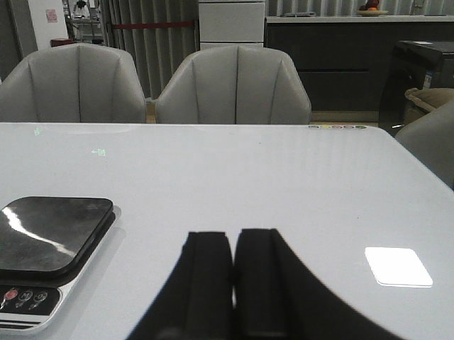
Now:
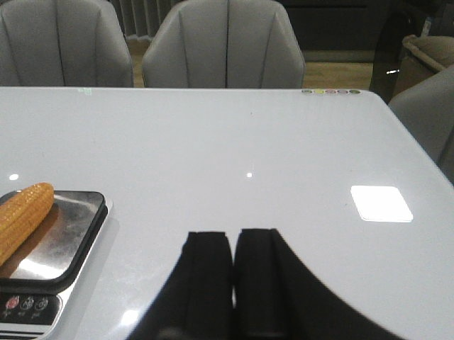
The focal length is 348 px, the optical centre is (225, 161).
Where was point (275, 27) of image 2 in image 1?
[282, 73]
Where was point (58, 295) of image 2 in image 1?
[58, 288]
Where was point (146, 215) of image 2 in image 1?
[152, 225]
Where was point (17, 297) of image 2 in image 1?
[16, 289]
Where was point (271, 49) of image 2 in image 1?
[278, 93]
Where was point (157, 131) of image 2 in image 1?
[166, 156]
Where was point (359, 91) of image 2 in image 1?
[365, 127]
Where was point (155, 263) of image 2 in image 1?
[160, 267]
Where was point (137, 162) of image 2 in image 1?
[146, 181]
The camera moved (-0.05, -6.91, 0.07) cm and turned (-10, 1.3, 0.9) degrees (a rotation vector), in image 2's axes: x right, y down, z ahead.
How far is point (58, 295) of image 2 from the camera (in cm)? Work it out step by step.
Match in image 1: (58, 288)
Lens distortion: small
Without the rotation = (58, 288) rotated by (10, -1.3, -0.9) degrees = (58, 226)
Parallax in y = 226 - 295 = -69 px
Pixels from centre = 226 - 161 = 65 px
Depth = (focal length * move down - pixels from centre * move ahead) / parallax = (348 * (-6.91) - 65 * 0.07) / (-69) = (-2404.68 - 4.55) / (-69) = -2409.23 / (-69) = 34.9 cm
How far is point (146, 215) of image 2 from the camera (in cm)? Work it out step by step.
Match in image 1: (152, 225)
Lens distortion: small
Without the rotation = (152, 225) rotated by (10, -1.3, -0.9) degrees = (146, 165)
Parallax in y = 165 - 215 = -50 px
Pixels from centre = 165 - 161 = 4 px
Depth = (focal length * move down - pixels from centre * move ahead) / parallax = (348 * (-6.91) - 4 * 0.07) / (-50) = (-2404.68 - 0.28) / (-50) = -2404.96 / (-50) = 48.1 cm
